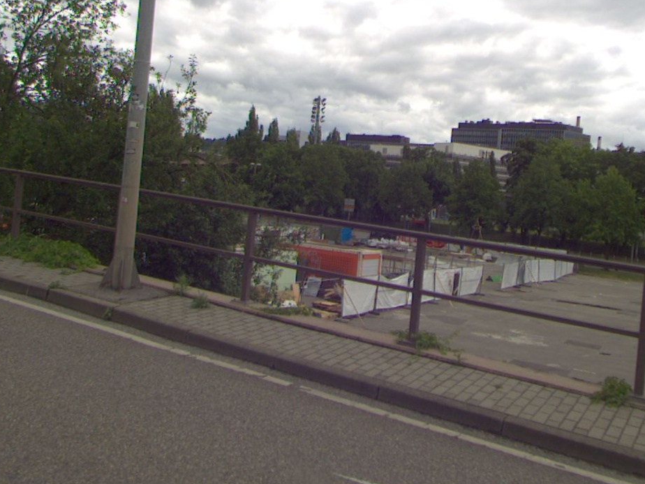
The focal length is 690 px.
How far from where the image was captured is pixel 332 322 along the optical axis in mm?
31400

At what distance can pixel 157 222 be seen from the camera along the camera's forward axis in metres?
10.4

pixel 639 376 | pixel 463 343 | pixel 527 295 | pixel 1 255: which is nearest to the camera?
pixel 1 255

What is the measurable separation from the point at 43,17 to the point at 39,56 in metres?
1.34

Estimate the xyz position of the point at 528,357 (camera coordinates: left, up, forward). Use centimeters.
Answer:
(-839, -449, 2770)

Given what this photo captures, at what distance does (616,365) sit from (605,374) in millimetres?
2211

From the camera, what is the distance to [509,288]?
51.3 meters

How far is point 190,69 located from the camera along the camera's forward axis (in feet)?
42.0

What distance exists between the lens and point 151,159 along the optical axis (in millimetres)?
9733

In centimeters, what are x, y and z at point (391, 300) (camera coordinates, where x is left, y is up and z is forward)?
(-369, -295, 3628)

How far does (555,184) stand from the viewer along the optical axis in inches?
2999

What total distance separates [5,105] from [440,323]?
24571mm

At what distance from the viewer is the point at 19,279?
7936mm

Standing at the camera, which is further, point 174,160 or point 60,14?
point 60,14

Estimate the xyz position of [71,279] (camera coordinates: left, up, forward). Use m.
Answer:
(2.84, -0.40, 8.16)

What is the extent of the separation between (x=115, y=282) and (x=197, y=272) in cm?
399

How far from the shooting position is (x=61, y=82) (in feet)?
34.0

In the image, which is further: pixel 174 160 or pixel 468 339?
pixel 468 339

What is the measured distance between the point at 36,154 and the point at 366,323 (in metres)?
22.8

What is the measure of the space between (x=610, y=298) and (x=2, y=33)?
47.7 m

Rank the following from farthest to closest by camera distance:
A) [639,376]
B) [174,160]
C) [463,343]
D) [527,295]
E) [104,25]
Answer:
[527,295]
[463,343]
[639,376]
[104,25]
[174,160]

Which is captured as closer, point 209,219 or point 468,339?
point 209,219

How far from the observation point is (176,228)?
11.4 meters
